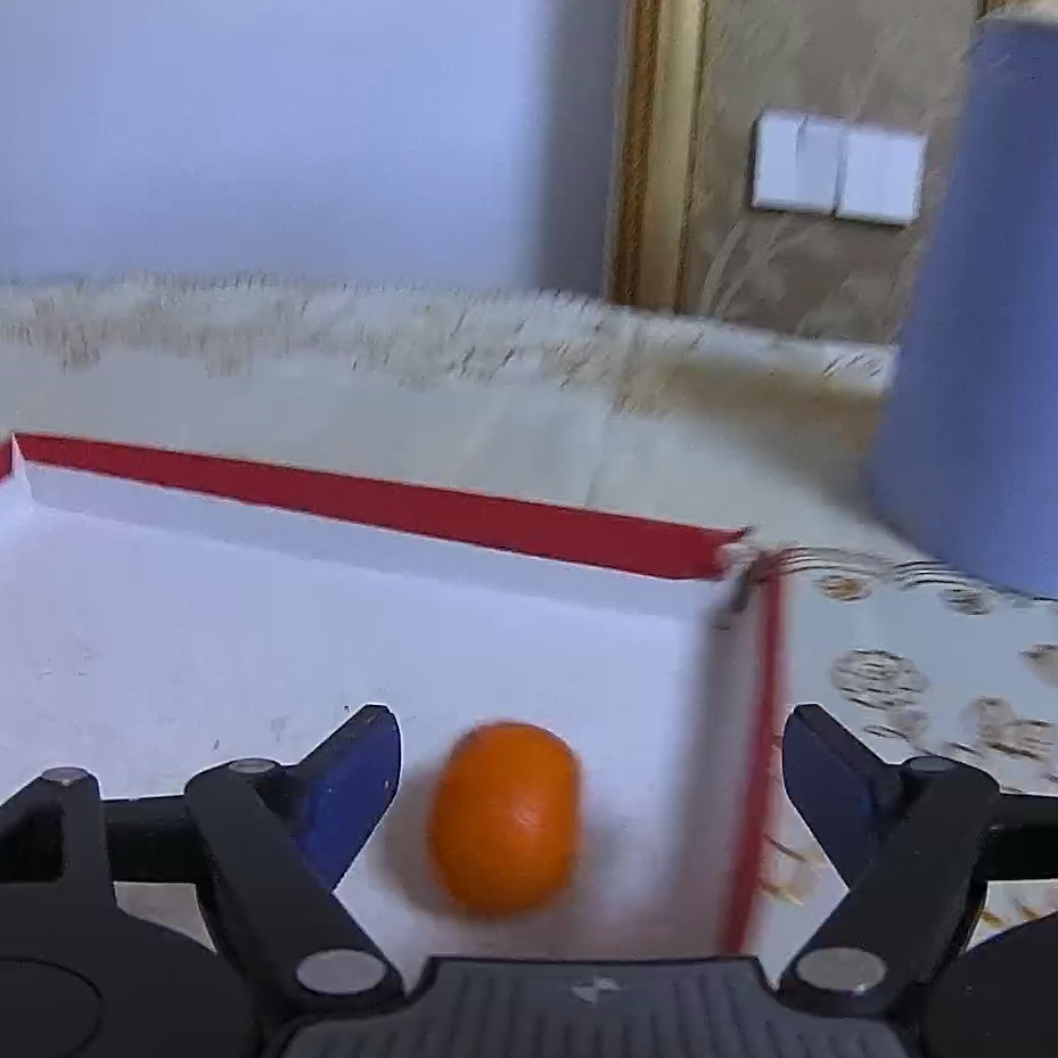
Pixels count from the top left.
<question>How about the orange, does it exceed 1 centimetre across?</question>
<answer>yep</answer>
